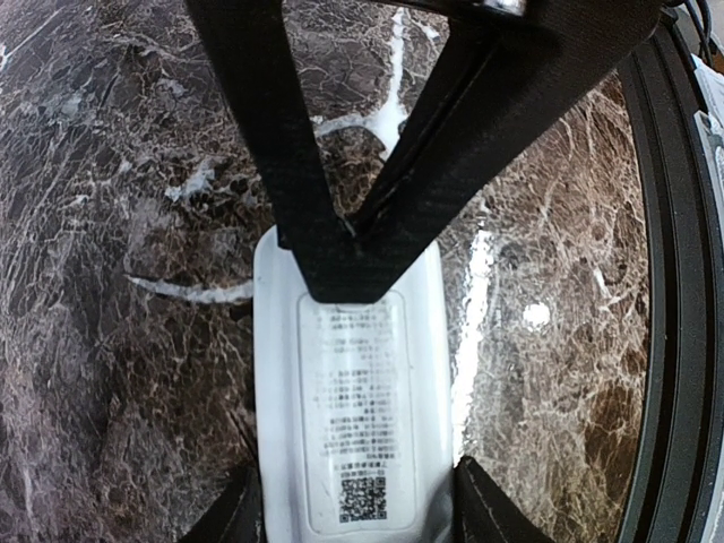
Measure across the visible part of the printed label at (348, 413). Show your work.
Real span ≈ 2.3 cm
Edge pixels: (303, 416), (410, 410)
Span in the image = √((410 − 303)² + (416 − 410)²) = 107 px
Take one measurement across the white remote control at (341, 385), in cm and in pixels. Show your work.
Real span ≈ 4.7 cm
Edge pixels: (256, 388), (450, 383)
Span in the image = √((450 − 256)² + (388 − 383)²) = 194 px
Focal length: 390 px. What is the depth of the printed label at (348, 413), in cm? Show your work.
Depth = focal length × real span / span in the image = 390 × 2.3 / 107 = 8.4 cm
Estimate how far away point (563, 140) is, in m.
0.133
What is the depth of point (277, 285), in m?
0.092
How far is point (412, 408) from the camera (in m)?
0.082
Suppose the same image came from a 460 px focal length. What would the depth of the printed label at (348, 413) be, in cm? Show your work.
Depth = focal length × real span / span in the image = 460 × 2.3 / 107 = 9.9 cm
